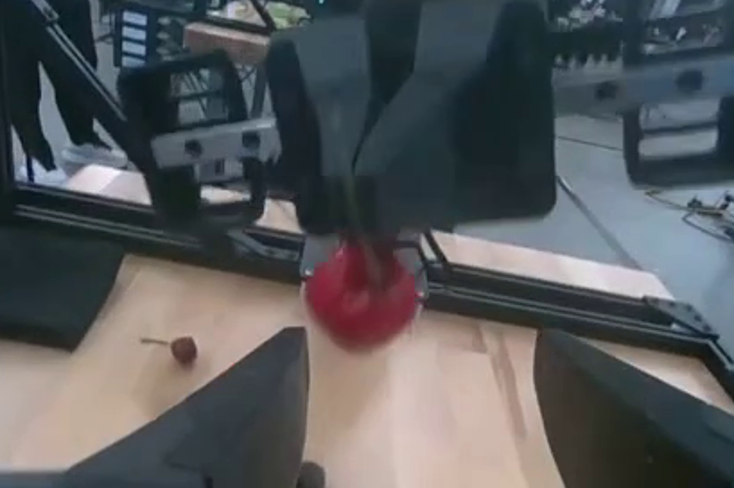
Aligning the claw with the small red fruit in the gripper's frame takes 1 cm to the left and 1 cm up.
